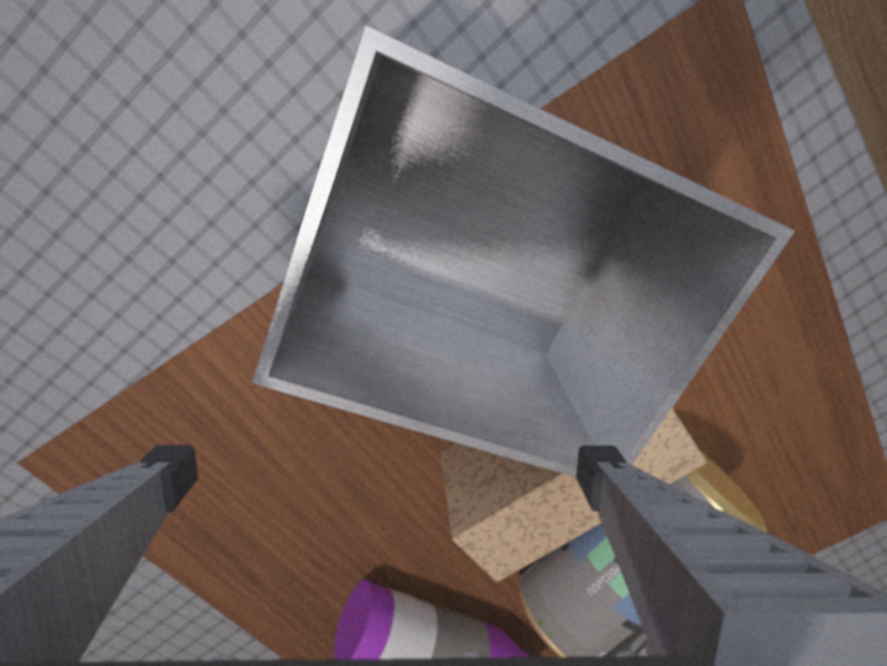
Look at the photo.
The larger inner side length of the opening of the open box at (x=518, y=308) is 12.1 centimetres.
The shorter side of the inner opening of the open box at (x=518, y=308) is 9.3 centimetres.
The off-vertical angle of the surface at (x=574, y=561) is 16 degrees.
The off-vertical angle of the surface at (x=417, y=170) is 90 degrees.
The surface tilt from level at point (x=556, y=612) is 52 degrees.
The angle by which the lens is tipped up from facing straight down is 27 degrees.
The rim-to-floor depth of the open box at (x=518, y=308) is 9.1 centimetres.
